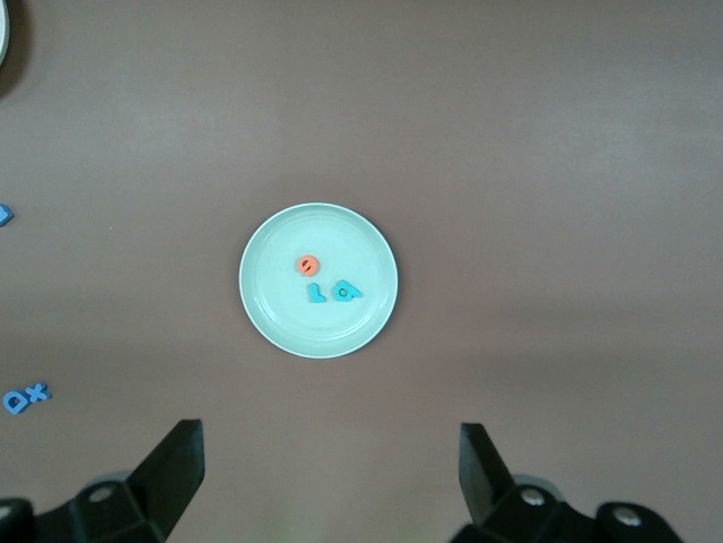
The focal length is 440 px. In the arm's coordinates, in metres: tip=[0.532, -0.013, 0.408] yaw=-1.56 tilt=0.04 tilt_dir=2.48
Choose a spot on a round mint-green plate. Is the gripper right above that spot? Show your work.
Round mint-green plate: pixel (318, 316)
Where the gripper would land: (360, 274)
Gap right in the image ≈ -0.057 m
Gap up in the image ≈ -0.055 m
Image right, in the arm's axes = (cos(yaw), sin(yaw)) = (cos(-1.56), sin(-1.56)) = (0.011, -1.000)
Image up, in the arm's axes = (-sin(yaw), cos(yaw)) = (1.000, 0.011)
Move = gap right * image right + gap up * image up = -0.057 * (0.011, -1.000) + (-0.055) * (1.000, 0.011) = (-0.056, 0.056) m
New position = tip + move = (0.532, -0.013) + (-0.056, 0.056) = (0.476, 0.043) m
Distance to move = sqrt((-0.056)^2 + 0.056^2) = 0.079 m
Lined up (within 0.02 m)? 0.079 >= 0.02, so no
